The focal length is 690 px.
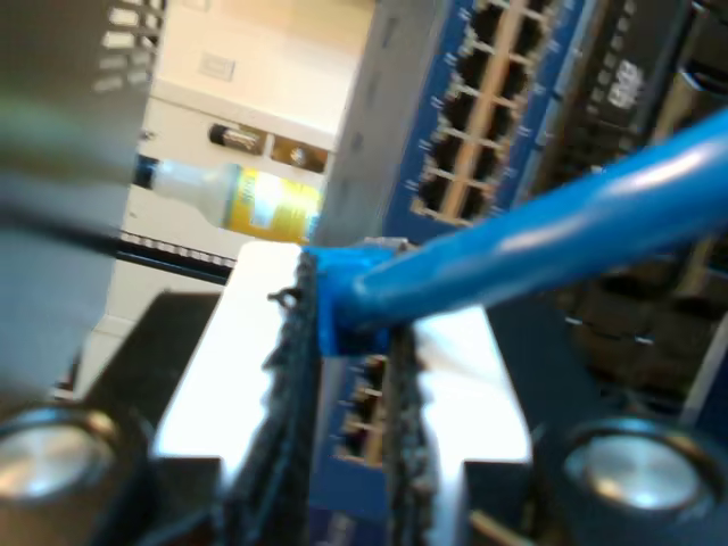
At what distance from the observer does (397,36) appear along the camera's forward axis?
30.9cm

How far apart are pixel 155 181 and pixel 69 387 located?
8.007ft

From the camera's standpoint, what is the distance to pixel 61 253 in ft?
1.41

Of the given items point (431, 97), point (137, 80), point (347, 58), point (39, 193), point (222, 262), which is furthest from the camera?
point (347, 58)

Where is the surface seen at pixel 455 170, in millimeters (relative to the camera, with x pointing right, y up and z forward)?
(29, 35, 238)

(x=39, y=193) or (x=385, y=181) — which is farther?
(x=39, y=193)

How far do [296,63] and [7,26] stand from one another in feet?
7.92

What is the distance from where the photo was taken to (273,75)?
101.60 inches

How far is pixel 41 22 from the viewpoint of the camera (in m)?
0.30

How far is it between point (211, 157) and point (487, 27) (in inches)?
99.53

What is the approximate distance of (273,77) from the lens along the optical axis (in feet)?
8.47

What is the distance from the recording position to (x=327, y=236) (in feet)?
1.25

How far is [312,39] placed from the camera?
2.57 meters

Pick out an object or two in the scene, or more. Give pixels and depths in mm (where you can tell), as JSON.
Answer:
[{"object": "yellow-labelled bottle", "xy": [256, 199], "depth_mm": 706}, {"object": "cable", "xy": [546, 239]}]

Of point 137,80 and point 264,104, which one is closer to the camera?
point 137,80

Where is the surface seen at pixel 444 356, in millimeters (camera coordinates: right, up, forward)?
(8, -10, 79)

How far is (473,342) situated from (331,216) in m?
0.31

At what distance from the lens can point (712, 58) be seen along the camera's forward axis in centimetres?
22.5
